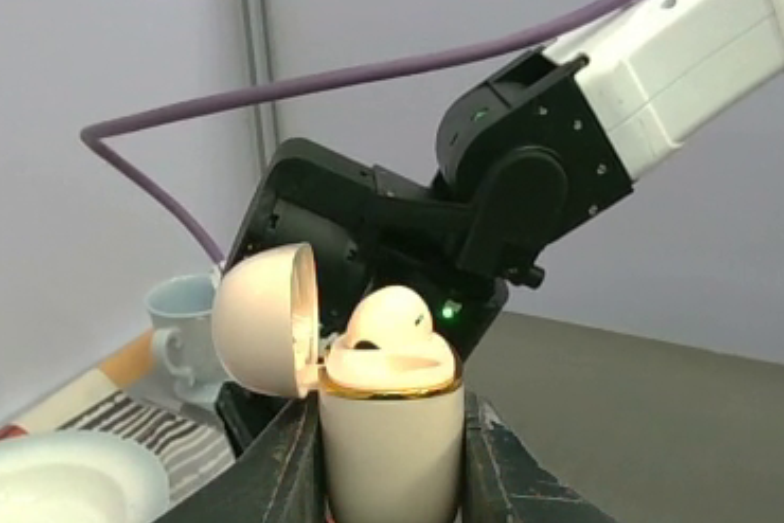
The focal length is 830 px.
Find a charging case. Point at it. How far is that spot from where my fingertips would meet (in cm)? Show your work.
Where the fingertips would meet: at (393, 419), depth ≈ 14.9 cm
Charging case: at (384, 384), depth ≈ 11.8 cm
Ahead = object depth - fingertip depth = 11.8 - 14.9 = -3.1 cm
Right of the fingertips ≈ -0.1 cm
Down from the fingertips ≈ -0.9 cm
Total distance = √(ahead² + right² + down²) = √((-3.1)² + (-0.1)² + (-0.9)²) = 3.2 cm
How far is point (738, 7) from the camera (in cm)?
31.2
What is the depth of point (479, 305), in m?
0.358
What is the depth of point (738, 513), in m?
0.582
